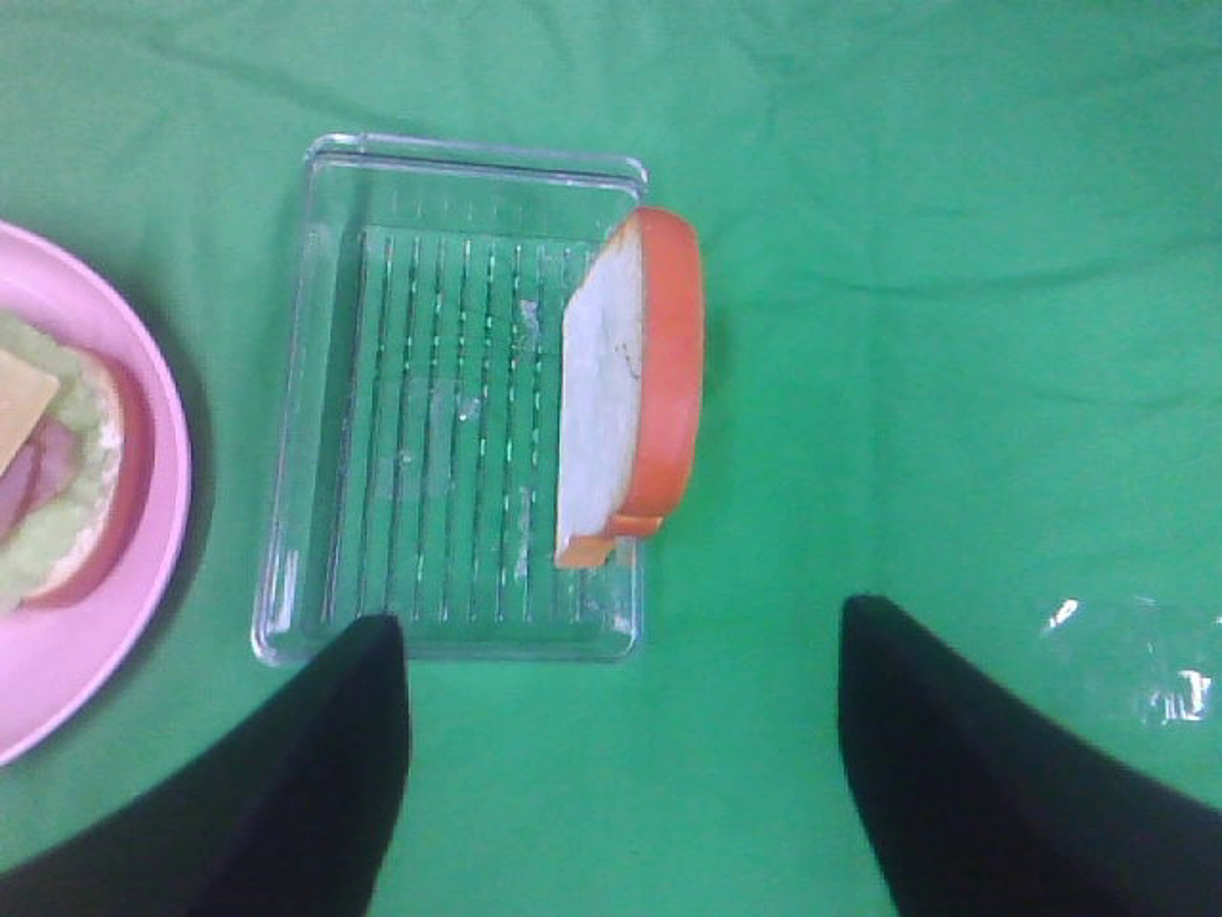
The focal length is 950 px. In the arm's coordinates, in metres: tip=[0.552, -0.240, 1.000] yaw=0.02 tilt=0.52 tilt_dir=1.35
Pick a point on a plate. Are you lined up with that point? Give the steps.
Plate: pixel (62, 650)
Spot straight below the gripper: (503, 593)
Error right in the image ≈ -0.157 m
Error up in the image ≈ -0.019 m
Image right, in the arm's axes = (cos(yaw), sin(yaw)) = (cos(0.02), sin(0.02)) = (1.000, 0.020)
Image up, in the arm's axes = (-sin(yaw), cos(yaw)) = (-0.020, 1.000)
Move = error right · image right + error up · image up = -0.157 · (1.000, 0.020) + (-0.019) · (-0.020, 1.000) = (-0.157, -0.022) m
Target = tip + move = (0.552, -0.240) + (-0.157, -0.022) = (0.395, -0.262) m
Distance to move = √((-0.157)² + (-0.022)²) = 0.159 m
Lined up (within 0.02 m)? 0.159 ≥ 0.02, so no
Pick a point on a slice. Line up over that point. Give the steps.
Slice: pixel (634, 316)
Spot straight below the gripper: (503, 593)
Error right in the image ≈ 0.032 m
Error up in the image ≈ 0.087 m
Image right, in the arm's axes = (cos(yaw), sin(yaw)) = (cos(0.02), sin(0.02)) = (1.000, 0.020)
Image up, in the arm's axes = (-sin(yaw), cos(yaw)) = (-0.020, 1.000)
Move = error right · image right + error up · image up = 0.032 · (1.000, 0.020) + 0.087 · (-0.020, 1.000) = (0.030, 0.088) m
Target = tip + move = (0.552, -0.240) + (0.030, 0.088) = (0.582, -0.152) m
Distance to move = √(0.030² + 0.088²) = 0.093 m
Lined up already (within 0.02 m)? 0.093 ≥ 0.02, so no
